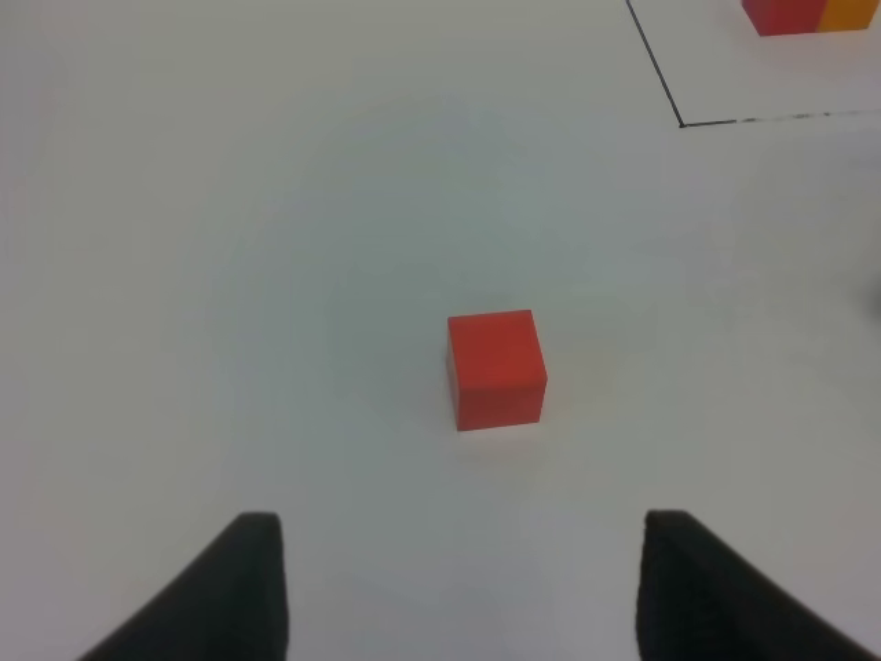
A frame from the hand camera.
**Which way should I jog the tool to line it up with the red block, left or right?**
Right.

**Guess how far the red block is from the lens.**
353 millimeters.

